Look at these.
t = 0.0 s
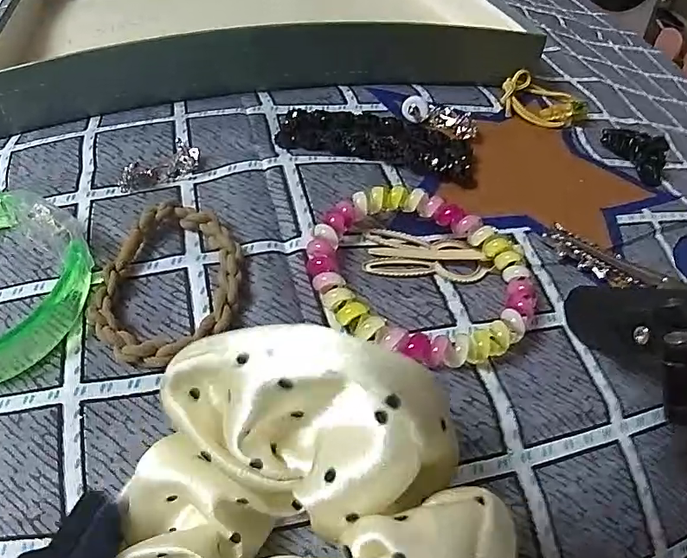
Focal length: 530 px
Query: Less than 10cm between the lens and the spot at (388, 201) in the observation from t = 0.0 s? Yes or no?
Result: No.
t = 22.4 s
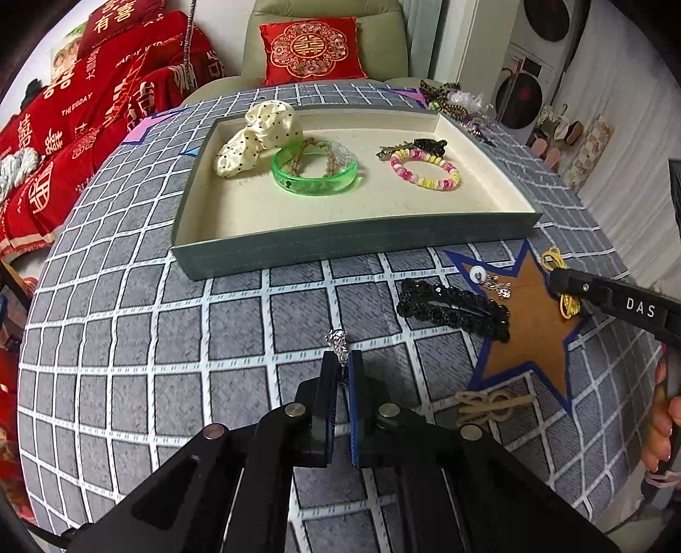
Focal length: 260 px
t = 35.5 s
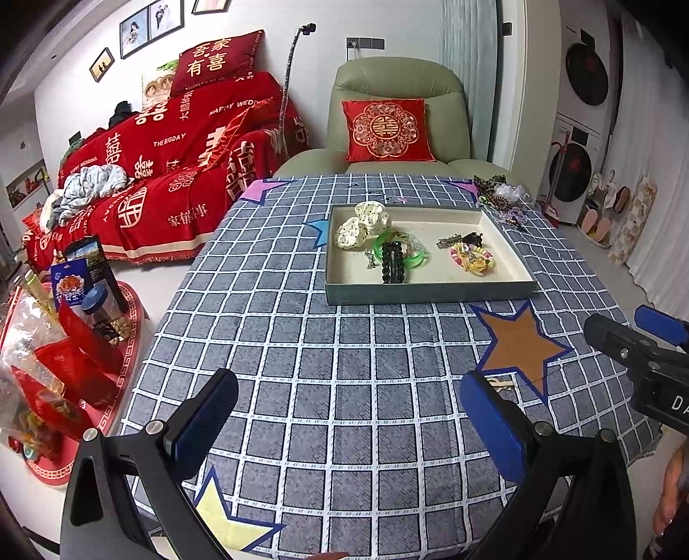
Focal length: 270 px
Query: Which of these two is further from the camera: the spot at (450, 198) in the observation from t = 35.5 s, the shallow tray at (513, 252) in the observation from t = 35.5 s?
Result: The spot at (450, 198) in the observation from t = 35.5 s.
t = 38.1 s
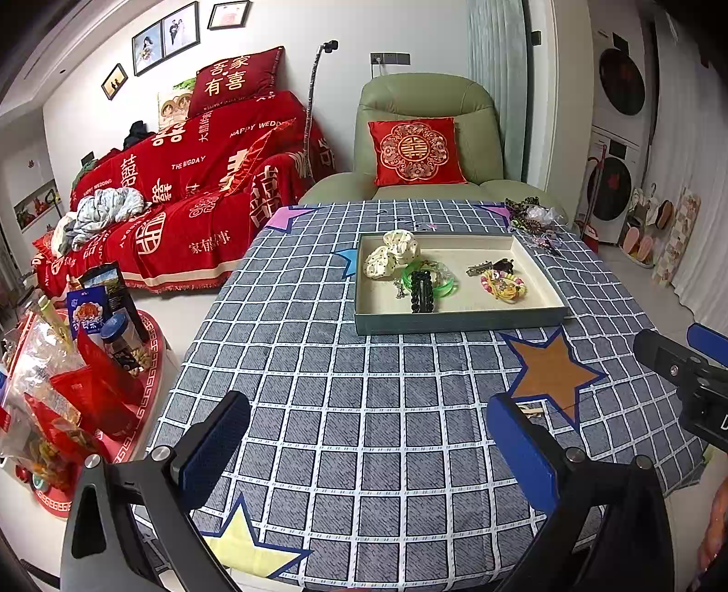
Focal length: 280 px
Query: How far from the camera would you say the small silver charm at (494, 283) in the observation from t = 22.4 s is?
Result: Around 17.0cm.
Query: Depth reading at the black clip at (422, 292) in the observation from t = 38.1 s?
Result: Around 37.2cm.
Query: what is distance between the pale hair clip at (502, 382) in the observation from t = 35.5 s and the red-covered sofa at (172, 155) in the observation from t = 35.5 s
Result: Around 201.7cm.
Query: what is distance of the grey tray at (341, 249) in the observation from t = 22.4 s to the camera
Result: Around 16.5cm.
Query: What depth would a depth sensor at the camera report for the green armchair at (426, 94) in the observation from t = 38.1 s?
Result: Around 118.7cm.
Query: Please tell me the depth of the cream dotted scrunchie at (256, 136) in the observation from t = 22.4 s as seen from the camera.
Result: Around 19.1cm.
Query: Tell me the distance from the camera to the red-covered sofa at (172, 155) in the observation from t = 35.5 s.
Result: Around 132.8cm.
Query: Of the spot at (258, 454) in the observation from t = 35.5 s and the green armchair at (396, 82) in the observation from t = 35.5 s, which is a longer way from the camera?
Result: The green armchair at (396, 82) in the observation from t = 35.5 s.
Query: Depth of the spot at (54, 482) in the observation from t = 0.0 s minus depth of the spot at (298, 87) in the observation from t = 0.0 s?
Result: Around -13.5cm.
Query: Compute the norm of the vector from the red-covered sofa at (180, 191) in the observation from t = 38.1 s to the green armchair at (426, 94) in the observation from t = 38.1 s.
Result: Around 162.6cm.
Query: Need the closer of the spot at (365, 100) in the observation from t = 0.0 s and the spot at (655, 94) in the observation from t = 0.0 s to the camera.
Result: The spot at (365, 100) in the observation from t = 0.0 s.
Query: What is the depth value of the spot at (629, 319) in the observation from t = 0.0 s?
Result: Around 14.0cm.
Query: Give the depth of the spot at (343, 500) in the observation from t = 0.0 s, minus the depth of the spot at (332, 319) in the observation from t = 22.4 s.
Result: -5.5cm.
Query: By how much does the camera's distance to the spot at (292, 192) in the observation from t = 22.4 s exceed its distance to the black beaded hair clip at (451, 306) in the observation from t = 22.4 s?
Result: Around 4.4cm.
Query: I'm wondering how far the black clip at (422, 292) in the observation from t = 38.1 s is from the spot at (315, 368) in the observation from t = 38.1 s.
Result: Around 17.0cm.
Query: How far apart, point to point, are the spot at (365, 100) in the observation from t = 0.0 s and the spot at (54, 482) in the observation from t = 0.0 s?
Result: Around 20.7cm.
